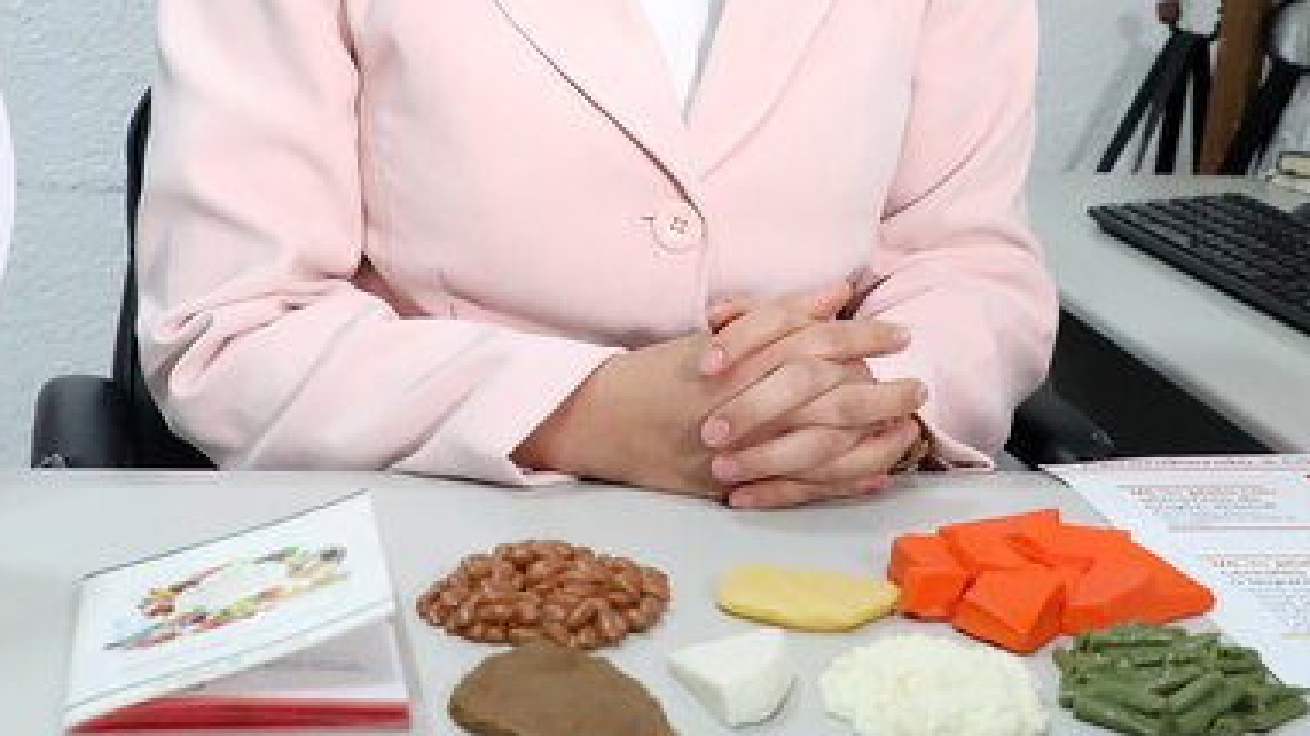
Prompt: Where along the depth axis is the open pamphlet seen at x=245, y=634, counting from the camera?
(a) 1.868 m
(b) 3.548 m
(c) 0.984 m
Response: (c)

